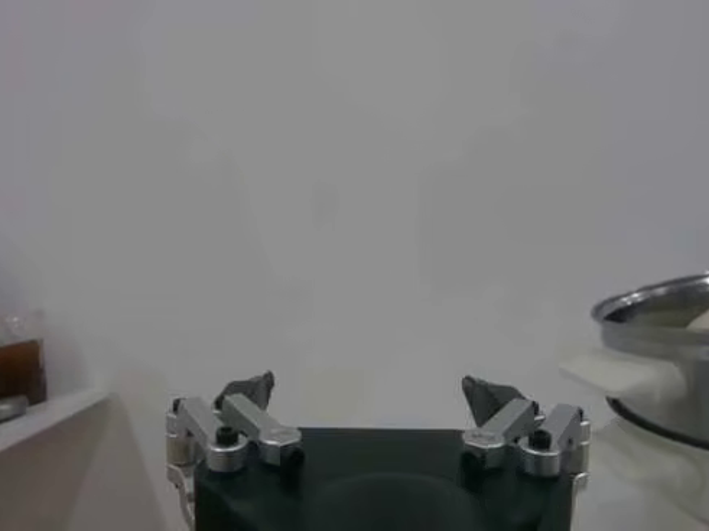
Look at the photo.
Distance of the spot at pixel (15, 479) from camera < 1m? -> Yes
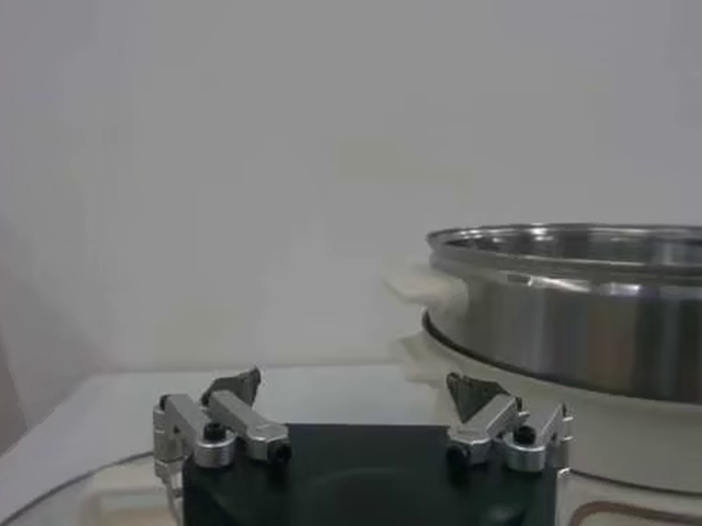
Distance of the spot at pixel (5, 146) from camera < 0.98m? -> Yes
